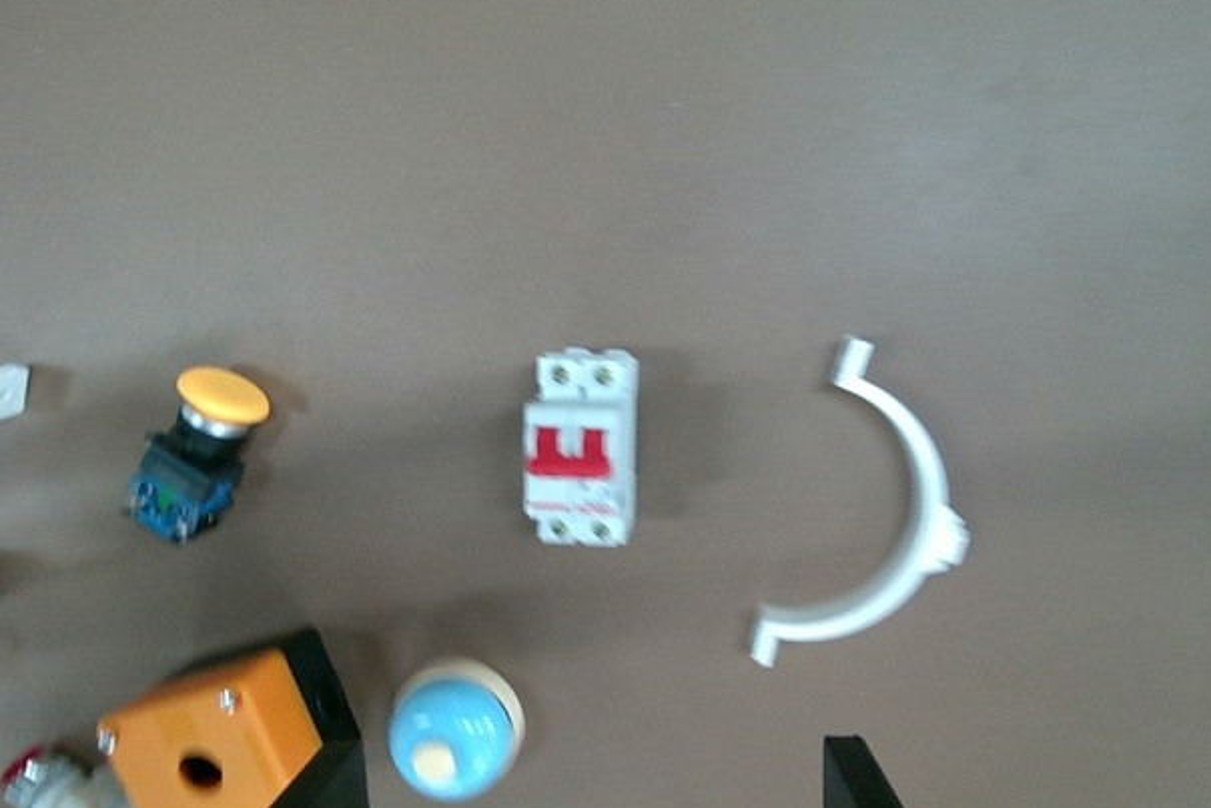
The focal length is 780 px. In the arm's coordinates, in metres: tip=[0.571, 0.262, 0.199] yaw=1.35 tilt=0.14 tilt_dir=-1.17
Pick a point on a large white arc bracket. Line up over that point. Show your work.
Large white arc bracket: at (933, 542)
Where the gripper would land: (669, 511)
Error right in the picture ≈ 0.117 m
Error up in the picture ≈ -0.008 m
Picture right, in the arm's axes = (cos(yaw), sin(yaw)) = (cos(1.35), sin(1.35)) = (0.219, 0.976)
Picture up, in the arm's axes = (-sin(yaw), cos(yaw)) = (-0.976, 0.219)
Move = error right · picture right + error up · picture up = 0.117 · (0.219, 0.976) + (-0.008) · (-0.976, 0.219) = (0.033, 0.112) m
Target = tip + move = (0.571, 0.262) + (0.033, 0.112) = (0.604, 0.374) m
Distance to move = √(0.033² + 0.112²) = 0.117 m
Lined up to begin with (within 0.02 m)? 0.117 ≥ 0.02, so no
